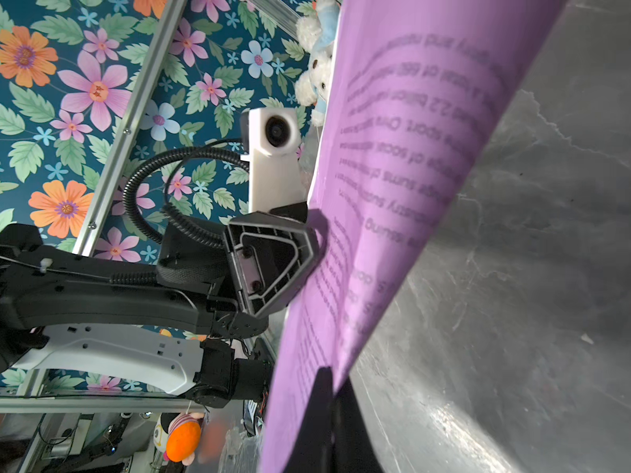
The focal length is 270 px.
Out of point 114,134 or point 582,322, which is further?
point 114,134

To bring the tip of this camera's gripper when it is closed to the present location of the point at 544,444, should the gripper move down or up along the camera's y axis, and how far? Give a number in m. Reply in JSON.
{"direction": "down", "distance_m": 0.078}

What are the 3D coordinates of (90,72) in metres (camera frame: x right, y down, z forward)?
(-0.478, -0.325, 0.570)

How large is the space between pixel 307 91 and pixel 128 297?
58.0 centimetres

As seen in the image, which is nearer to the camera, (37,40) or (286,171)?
(286,171)

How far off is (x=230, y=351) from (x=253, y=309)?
369mm

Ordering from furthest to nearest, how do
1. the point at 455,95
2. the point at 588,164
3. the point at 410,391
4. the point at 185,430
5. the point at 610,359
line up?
the point at 185,430 > the point at 410,391 > the point at 588,164 > the point at 610,359 > the point at 455,95

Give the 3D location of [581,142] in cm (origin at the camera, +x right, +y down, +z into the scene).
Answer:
(20.6, -6.8, 19.5)

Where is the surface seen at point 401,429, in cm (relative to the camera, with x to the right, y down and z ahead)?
(8.4, 17.4, 25.7)

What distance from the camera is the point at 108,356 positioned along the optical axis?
34.0 centimetres

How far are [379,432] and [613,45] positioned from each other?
0.378m

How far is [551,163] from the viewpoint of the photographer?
209 millimetres

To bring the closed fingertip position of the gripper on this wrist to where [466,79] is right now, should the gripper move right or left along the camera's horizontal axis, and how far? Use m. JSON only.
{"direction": "right", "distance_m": 0.025}

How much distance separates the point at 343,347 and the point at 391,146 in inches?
1.98

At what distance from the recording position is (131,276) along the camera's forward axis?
26.9 cm

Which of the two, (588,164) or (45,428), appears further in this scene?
(45,428)

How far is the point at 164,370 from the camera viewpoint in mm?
387

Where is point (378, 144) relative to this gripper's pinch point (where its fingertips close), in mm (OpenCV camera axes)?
(11, -69, -33)

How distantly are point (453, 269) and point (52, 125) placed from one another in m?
0.783

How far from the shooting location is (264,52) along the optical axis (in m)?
0.720

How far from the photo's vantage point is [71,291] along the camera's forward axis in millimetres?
246

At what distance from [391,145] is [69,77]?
0.780 metres

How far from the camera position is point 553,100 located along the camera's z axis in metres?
0.220

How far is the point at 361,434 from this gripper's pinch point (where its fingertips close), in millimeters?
32

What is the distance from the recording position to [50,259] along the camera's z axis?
0.832ft

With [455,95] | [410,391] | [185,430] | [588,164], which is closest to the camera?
[455,95]

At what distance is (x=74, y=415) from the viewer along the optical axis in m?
0.779
